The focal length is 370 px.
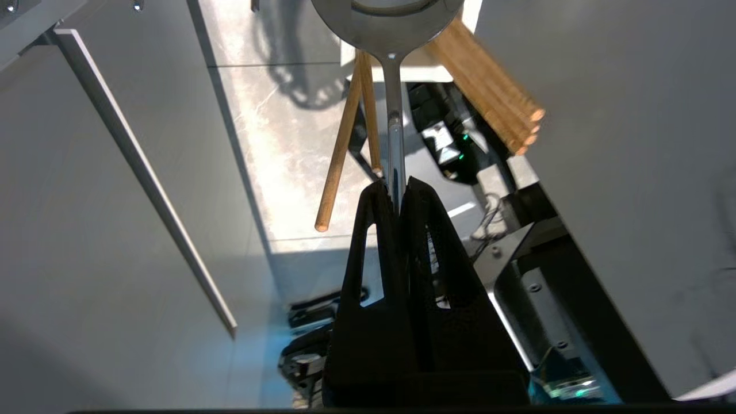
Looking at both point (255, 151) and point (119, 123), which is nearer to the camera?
point (119, 123)

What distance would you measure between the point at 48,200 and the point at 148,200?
0.526 feet

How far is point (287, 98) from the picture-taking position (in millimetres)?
888

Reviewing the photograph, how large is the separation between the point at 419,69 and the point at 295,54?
25.88 inches

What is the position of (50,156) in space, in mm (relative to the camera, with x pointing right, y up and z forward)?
(-287, 50, 334)

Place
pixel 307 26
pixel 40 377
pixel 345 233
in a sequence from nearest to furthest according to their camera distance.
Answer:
pixel 40 377 → pixel 307 26 → pixel 345 233

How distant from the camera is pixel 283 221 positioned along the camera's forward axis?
1.18m

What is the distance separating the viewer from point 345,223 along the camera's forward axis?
120.4cm

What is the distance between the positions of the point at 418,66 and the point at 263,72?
0.68 m

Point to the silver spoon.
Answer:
[394,124]

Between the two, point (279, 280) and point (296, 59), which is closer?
point (296, 59)

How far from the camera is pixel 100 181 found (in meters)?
0.40

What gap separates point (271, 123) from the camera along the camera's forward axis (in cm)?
92.7

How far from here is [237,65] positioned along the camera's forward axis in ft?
2.66

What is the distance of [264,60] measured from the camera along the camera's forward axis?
81.7 centimetres

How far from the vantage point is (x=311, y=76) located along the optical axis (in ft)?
2.83

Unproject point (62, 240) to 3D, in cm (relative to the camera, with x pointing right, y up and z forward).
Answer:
(-28.5, -2.7, 34.5)

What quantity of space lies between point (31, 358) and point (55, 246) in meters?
0.09
